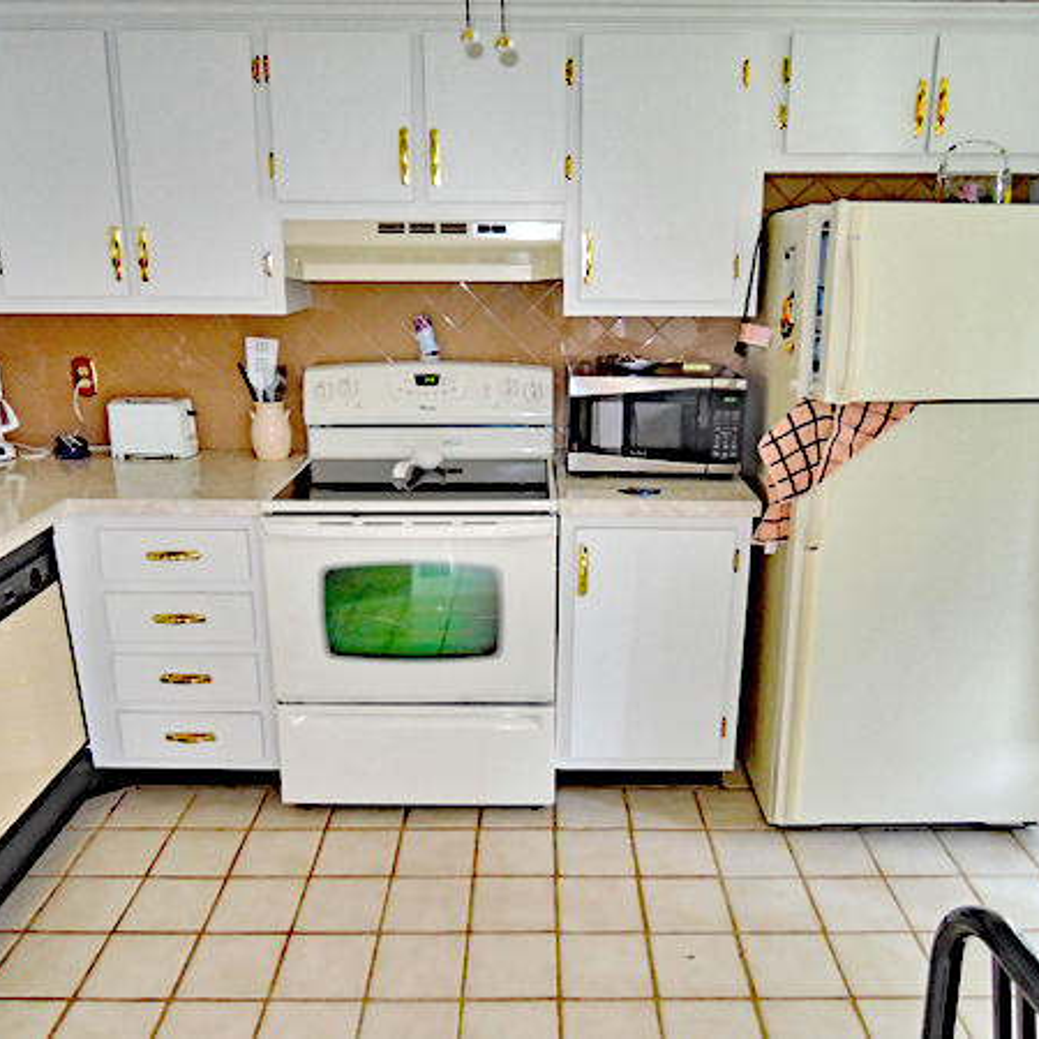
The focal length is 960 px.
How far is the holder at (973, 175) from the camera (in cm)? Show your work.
Opposite edges: (936, 172), (1011, 172)
Actual span ~ 18.5 cm
Span in pixels = 1011 - 936 = 75 px
Distance from the camera = focal length * actual span / span in pixels = 960 * 18.5 / 75 = 236.8 cm
